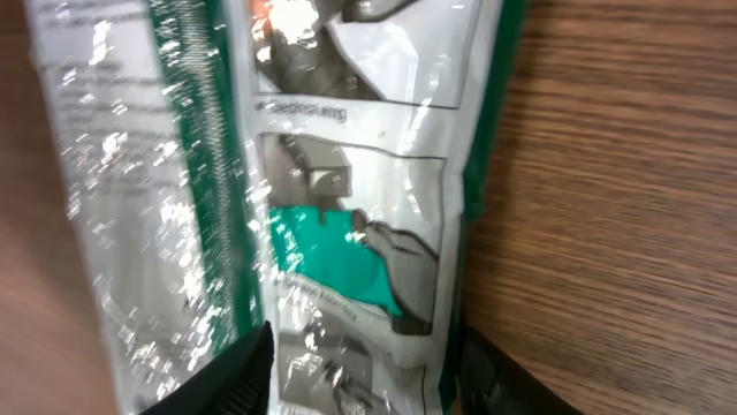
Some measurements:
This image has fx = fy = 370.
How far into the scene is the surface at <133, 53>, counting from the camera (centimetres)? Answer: approx. 9.7 cm
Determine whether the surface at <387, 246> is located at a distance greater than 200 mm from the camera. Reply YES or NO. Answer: NO
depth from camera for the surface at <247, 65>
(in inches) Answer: approx. 3.1 in
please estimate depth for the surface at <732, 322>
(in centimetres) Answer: approx. 7.4 cm
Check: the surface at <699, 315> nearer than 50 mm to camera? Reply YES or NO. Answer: NO
